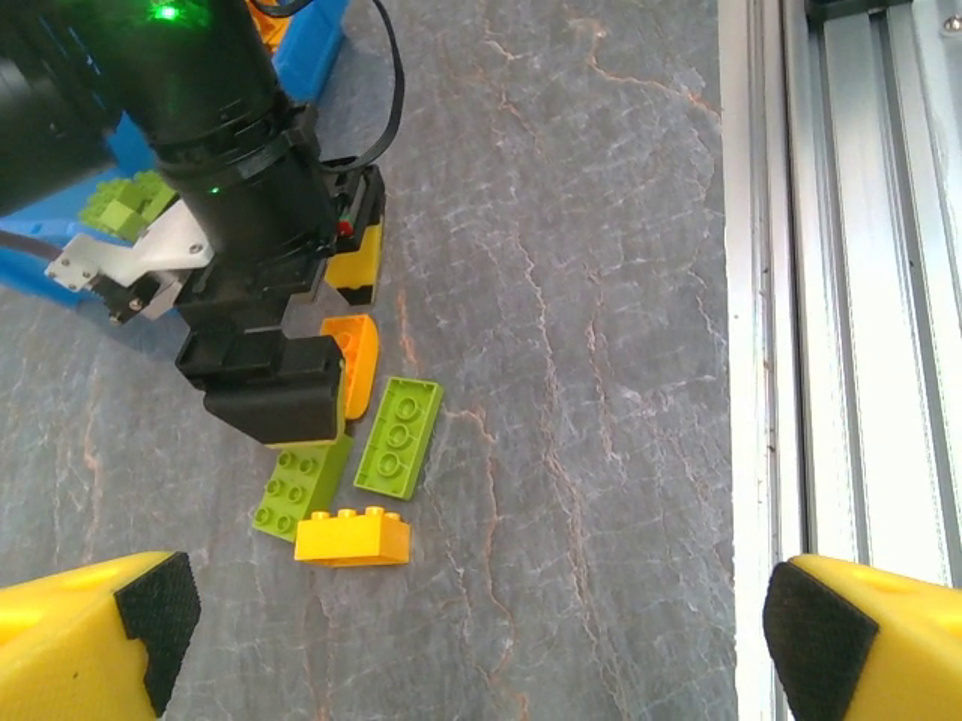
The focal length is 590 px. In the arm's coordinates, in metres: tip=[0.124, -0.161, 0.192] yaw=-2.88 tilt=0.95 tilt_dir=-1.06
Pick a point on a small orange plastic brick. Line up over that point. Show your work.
Small orange plastic brick: at (355, 331)
Where the gripper would land: (635, 623)
Offset right in the image ≈ -0.138 m
Offset up in the image ≈ 0.160 m
Image right, in the arm's axes = (cos(yaw), sin(yaw)) = (cos(-2.88), sin(-2.88)) = (-0.966, -0.259)
Image up, in the arm's axes = (-sin(yaw), cos(yaw)) = (0.259, -0.966)
Move = offset right × image right + offset up × image up = -0.138 × (-0.966, -0.259) + 0.160 × (0.259, -0.966) = (0.175, -0.119) m
Target = tip + move = (0.124, -0.161) + (0.175, -0.119) = (0.299, -0.280) m
Distance to move = √(0.175² + (-0.119)²) = 0.212 m
Lined up to begin with (within 0.02 m)? 0.212 ≥ 0.02, so no
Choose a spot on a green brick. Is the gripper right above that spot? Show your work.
Green brick: at (388, 472)
Where the gripper would land: (635, 623)
Offset right in the image ≈ -0.119 m
Offset up in the image ≈ 0.077 m
Image right, in the arm's axes = (cos(yaw), sin(yaw)) = (cos(-2.88), sin(-2.88)) = (-0.966, -0.259)
Image up, in the arm's axes = (-sin(yaw), cos(yaw)) = (0.259, -0.966)
Move = offset right × image right + offset up × image up = -0.119 × (-0.966, -0.259) + 0.077 × (0.259, -0.966) = (0.135, -0.044) m
Target = tip + move = (0.124, -0.161) + (0.135, -0.044) = (0.259, -0.205) m
Distance to move = √(0.135² + (-0.044)²) = 0.142 m
Lined up (within 0.02 m)? 0.142 ≥ 0.02, so no
